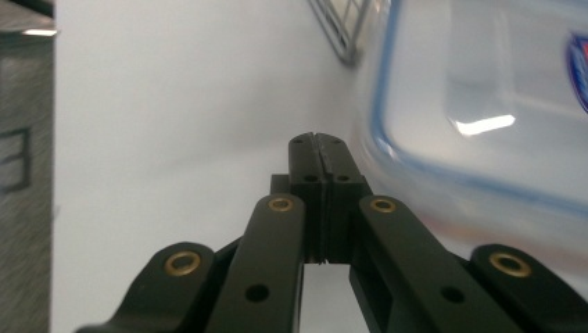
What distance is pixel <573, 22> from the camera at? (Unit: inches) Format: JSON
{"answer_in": 9.3}
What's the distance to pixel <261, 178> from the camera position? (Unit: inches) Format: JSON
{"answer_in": 6.2}
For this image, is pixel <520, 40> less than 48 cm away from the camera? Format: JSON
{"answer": true}
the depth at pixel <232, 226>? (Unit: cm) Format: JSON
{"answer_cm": 14.6}
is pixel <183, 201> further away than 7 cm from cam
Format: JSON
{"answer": true}
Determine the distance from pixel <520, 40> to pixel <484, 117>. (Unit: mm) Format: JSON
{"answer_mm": 84}
